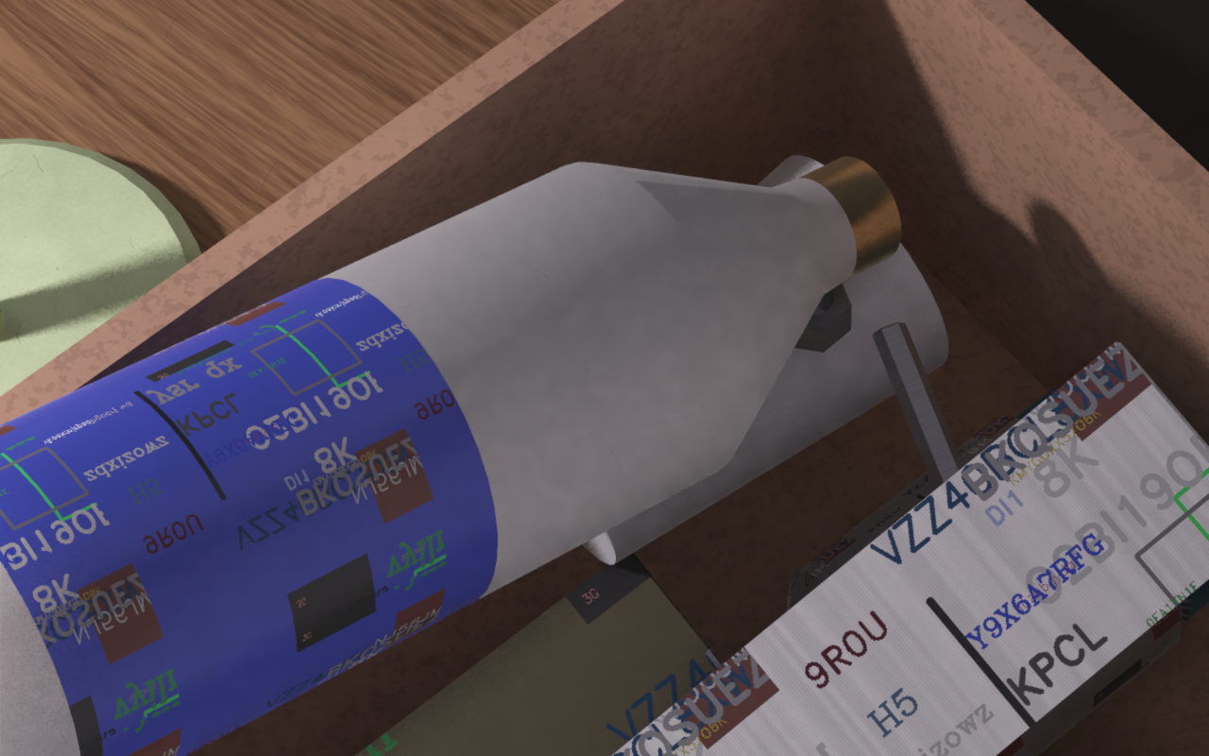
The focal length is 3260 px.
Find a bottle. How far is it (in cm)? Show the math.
Location: (396, 443)
Opposite edges: (349, 265), (498, 587)
Span in the image = √((498 - 349)² + (587 - 265)²) = 355 px
Real span ≈ 8.6 cm
Depth = focal length · real span / span in the image = 3260 · 8.6 / 355 = 79.0 cm
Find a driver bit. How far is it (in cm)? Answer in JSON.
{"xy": [918, 403], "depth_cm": 84.6}
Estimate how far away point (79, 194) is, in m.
1.033
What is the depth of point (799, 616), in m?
0.679
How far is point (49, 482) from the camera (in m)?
0.724
